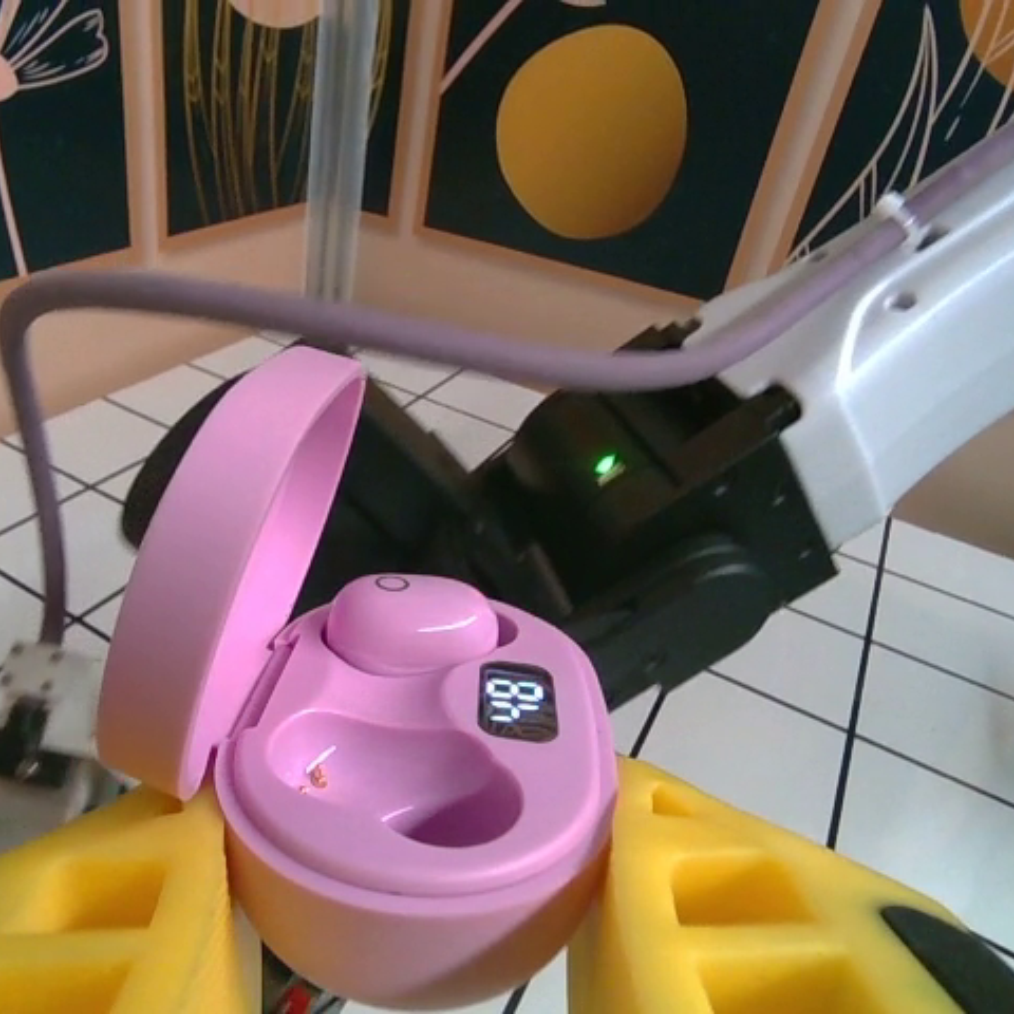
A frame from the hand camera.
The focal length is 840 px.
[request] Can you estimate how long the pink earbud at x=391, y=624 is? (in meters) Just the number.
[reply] 0.021
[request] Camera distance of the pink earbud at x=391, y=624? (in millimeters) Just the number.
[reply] 97
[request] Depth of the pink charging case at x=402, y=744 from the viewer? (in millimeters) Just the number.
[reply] 85
